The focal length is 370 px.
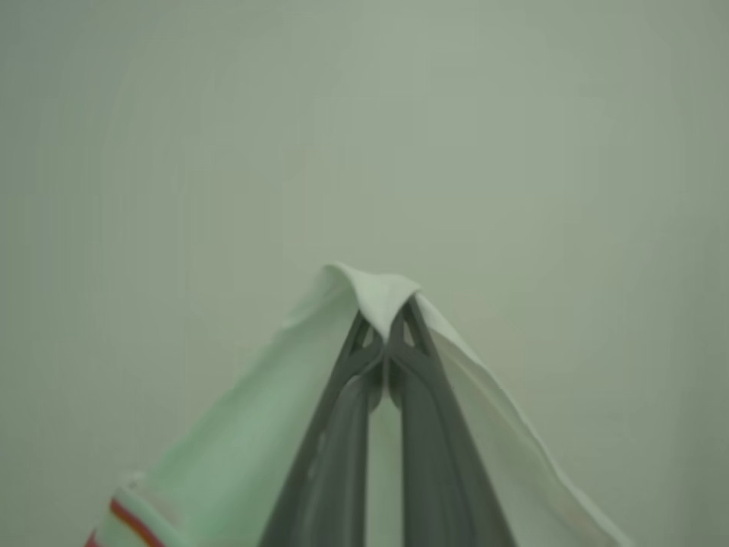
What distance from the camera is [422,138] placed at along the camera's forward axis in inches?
16.70

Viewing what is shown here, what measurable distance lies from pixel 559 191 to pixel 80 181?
0.530 m

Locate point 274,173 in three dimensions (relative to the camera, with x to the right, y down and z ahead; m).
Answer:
(-0.094, -0.105, 0.398)

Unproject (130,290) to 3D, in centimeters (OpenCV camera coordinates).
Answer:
(-22.2, 1.6, 35.8)

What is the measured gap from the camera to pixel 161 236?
0.368 metres

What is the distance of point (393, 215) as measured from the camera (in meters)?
0.419

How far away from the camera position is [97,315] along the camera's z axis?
36.1cm

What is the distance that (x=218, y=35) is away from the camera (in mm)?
428

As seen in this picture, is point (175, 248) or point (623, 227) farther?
point (623, 227)

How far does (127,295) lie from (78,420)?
0.463 feet

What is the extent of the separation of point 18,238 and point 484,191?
1.655 feet

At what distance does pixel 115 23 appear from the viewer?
0.422m

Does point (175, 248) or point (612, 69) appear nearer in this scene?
point (175, 248)

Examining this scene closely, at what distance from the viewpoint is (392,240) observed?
420mm

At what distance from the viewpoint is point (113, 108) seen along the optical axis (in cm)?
40.7

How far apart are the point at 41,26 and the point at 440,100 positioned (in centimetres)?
45.7

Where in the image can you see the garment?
(228, 456)
